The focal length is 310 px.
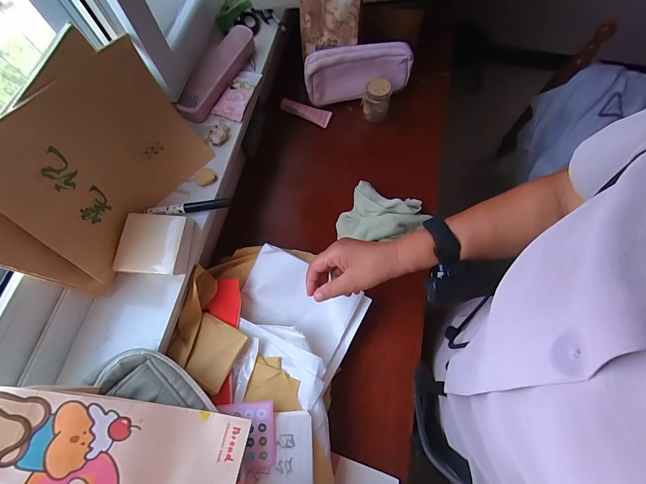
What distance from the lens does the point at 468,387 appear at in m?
0.292

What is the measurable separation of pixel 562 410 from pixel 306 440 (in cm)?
30.9

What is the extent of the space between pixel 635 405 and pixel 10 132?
1.630 ft

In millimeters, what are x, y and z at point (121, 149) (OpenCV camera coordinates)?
(-269, -123, 418)

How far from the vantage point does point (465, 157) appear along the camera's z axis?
1.574 metres

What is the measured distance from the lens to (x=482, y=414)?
26.7 cm

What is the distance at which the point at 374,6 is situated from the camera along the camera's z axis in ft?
2.117

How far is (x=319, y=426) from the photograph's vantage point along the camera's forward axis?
0.411 m

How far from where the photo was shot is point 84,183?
1.206 ft

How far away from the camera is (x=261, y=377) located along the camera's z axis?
0.422 metres

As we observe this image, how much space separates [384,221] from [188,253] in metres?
0.316

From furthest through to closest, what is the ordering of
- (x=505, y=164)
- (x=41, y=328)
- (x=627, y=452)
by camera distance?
(x=505, y=164)
(x=41, y=328)
(x=627, y=452)

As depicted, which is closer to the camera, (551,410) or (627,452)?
(627,452)

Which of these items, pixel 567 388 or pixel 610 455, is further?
pixel 567 388

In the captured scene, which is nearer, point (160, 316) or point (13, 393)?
point (13, 393)

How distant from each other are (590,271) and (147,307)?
46.4cm

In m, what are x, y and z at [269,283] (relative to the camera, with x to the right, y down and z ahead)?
(-0.084, 0.065, 0.494)

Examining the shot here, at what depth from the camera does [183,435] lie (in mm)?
343

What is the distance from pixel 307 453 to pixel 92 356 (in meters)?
0.295

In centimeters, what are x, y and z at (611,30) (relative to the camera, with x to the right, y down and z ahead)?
(89.3, -65.3, 96.8)

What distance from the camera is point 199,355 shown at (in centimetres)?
42.9

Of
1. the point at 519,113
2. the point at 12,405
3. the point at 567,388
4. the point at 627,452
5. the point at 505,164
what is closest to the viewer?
the point at 627,452

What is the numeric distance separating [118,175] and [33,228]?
129 millimetres
